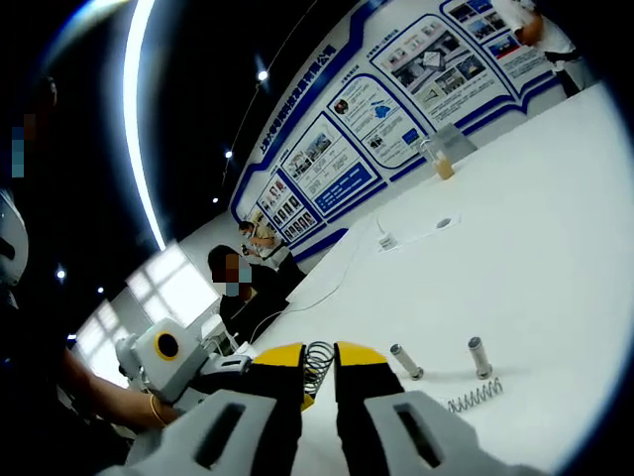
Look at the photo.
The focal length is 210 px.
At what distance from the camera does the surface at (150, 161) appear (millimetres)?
Roughly 2009 millimetres
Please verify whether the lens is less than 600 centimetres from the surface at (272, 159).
Yep
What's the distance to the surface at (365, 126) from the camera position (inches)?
Roughly 77.9 inches
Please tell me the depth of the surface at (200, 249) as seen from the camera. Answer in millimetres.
Roughly 4354 millimetres
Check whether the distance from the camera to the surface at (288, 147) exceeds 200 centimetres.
Yep
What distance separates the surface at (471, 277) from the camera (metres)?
Roughly 0.243 metres
